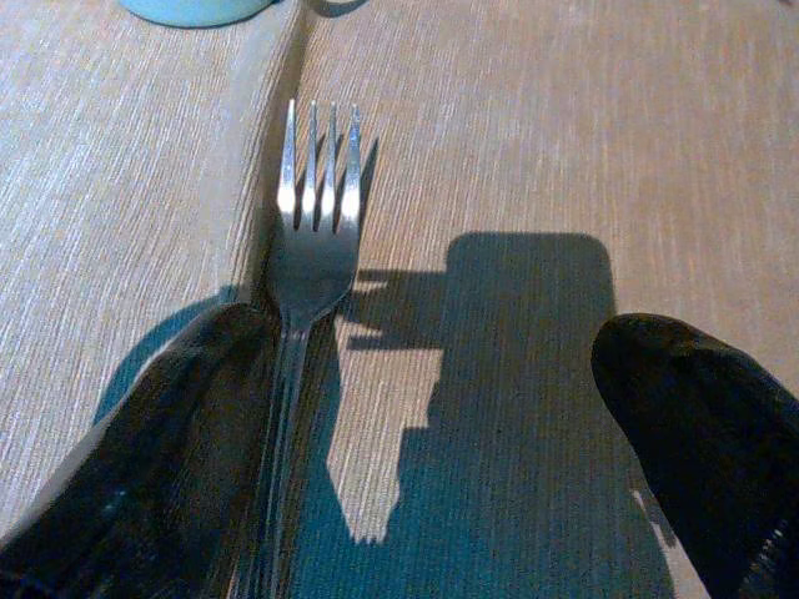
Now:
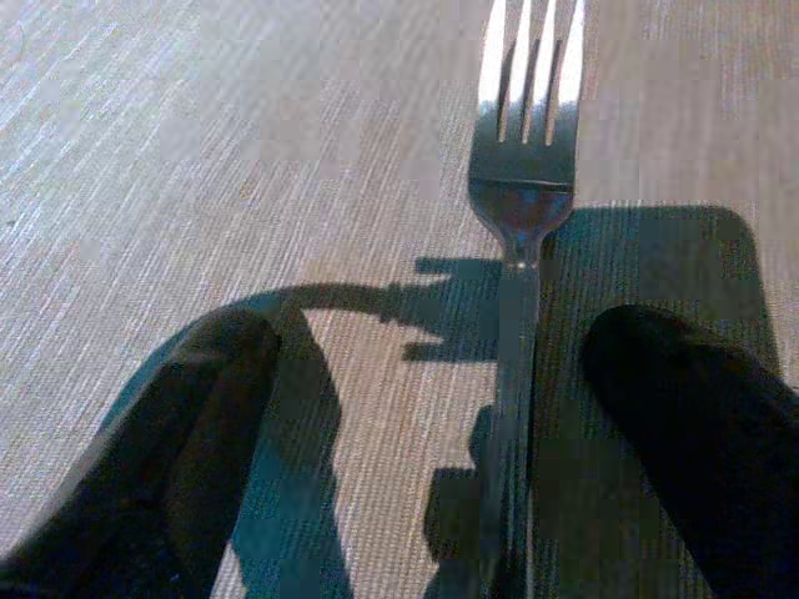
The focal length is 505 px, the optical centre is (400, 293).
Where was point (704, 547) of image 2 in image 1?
on the gripper
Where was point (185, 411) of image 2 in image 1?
on the gripper
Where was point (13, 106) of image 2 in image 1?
out of view
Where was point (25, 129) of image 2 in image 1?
out of view
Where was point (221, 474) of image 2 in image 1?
on the gripper
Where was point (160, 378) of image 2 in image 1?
on the gripper
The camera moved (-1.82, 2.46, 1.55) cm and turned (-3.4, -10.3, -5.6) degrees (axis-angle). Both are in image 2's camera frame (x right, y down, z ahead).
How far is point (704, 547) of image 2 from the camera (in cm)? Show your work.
Match in image 1: it moves with the camera, so can't triangulate
Estimated depth ≈ 7.2 cm
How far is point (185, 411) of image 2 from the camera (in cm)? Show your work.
Match in image 1: it moves with the camera, so can't triangulate
Estimated depth ≈ 6.6 cm
